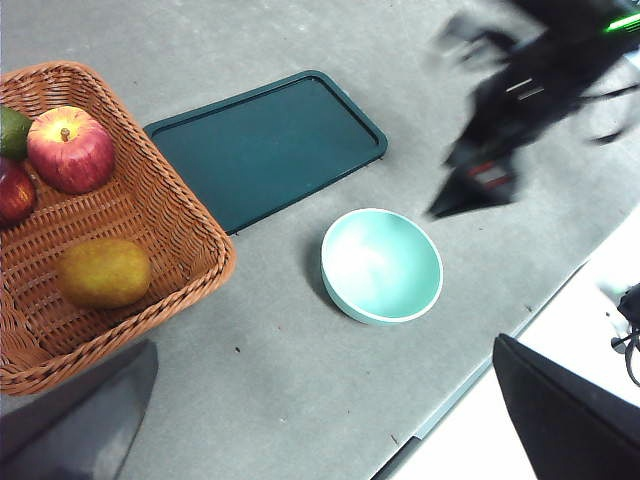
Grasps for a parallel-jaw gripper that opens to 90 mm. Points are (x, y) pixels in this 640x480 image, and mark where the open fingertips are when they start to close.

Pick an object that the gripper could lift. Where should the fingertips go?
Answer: [[396, 294], [404, 341]]

